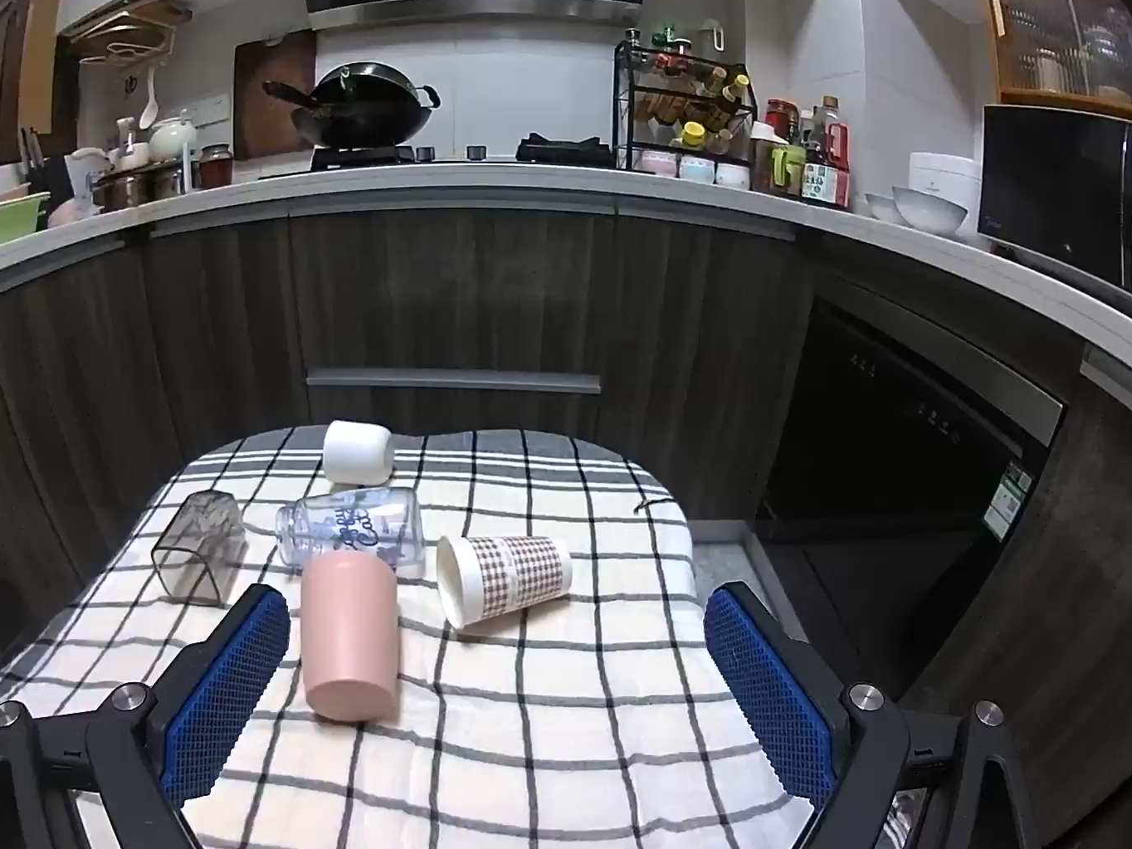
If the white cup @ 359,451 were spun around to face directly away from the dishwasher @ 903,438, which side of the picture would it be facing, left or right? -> left
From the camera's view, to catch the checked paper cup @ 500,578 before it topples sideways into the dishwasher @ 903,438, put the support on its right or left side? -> right
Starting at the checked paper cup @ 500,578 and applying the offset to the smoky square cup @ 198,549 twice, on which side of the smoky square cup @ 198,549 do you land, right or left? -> left
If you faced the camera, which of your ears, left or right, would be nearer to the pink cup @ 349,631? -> right
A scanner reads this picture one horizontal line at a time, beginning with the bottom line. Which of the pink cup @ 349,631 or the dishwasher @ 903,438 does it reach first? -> the pink cup
